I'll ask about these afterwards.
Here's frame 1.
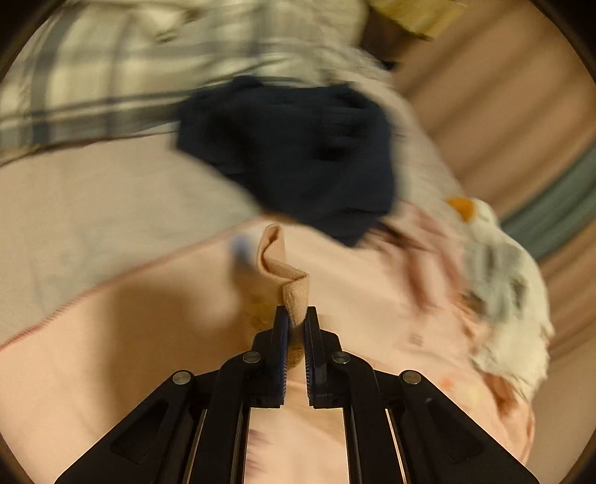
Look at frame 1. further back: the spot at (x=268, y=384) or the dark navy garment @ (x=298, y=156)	The dark navy garment @ (x=298, y=156).
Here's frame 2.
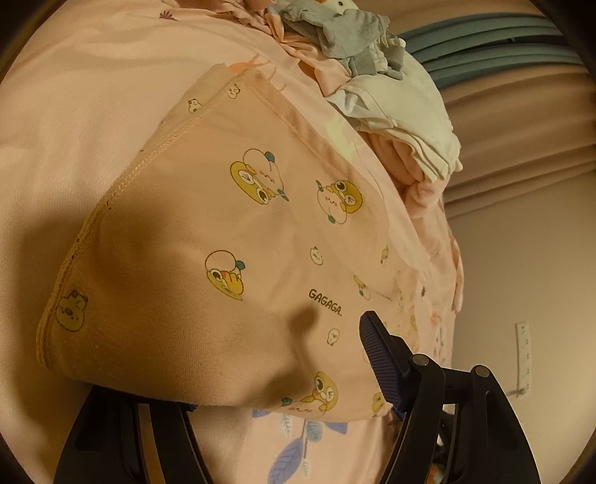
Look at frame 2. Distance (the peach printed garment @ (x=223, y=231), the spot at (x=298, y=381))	8.6 centimetres.
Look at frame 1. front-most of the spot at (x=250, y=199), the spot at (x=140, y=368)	The spot at (x=140, y=368).
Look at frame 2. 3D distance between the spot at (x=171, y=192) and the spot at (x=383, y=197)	31.7 centimetres.
